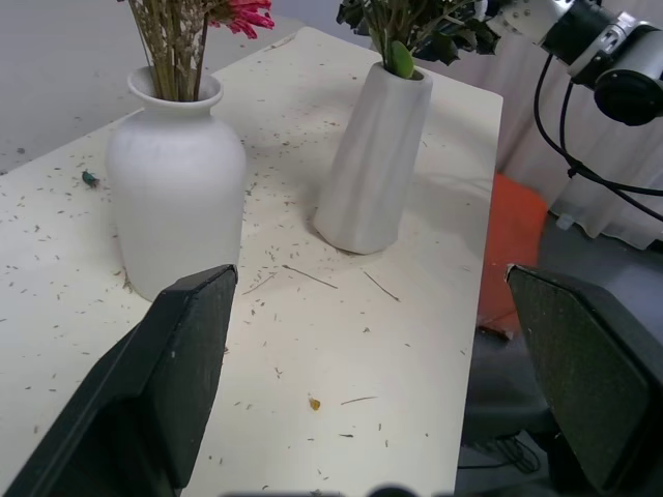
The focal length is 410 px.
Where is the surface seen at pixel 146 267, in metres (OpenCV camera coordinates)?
(-0.112, 0.008, 0.241)

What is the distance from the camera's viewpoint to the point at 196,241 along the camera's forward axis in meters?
0.229

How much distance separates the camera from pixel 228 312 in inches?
3.85

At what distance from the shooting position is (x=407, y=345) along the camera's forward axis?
0.283 metres

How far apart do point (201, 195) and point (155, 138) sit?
0.035 m

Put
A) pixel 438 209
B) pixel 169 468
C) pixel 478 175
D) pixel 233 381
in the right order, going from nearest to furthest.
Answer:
1. pixel 169 468
2. pixel 233 381
3. pixel 438 209
4. pixel 478 175

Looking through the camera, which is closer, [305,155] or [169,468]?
[169,468]

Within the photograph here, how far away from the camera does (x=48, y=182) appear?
12.61 inches

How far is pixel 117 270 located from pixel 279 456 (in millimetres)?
164

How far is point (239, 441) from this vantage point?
8.45 inches

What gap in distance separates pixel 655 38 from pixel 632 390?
0.381 metres

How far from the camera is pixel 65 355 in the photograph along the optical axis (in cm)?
22.7

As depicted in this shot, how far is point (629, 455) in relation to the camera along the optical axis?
2.49 inches

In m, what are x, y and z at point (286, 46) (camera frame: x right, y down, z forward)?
(-0.077, -0.347, 0.666)

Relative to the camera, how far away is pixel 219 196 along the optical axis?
0.219 metres

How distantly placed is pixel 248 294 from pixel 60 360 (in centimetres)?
11.6

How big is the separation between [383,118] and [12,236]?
268mm

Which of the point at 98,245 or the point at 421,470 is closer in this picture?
the point at 421,470

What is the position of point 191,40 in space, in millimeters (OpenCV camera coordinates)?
(-68, -102, 191)

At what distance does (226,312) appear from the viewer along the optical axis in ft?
0.315

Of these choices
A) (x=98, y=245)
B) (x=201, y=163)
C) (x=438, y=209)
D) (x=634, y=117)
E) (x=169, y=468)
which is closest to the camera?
(x=169, y=468)

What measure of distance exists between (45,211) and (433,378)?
0.306m

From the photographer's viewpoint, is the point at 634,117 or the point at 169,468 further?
the point at 634,117
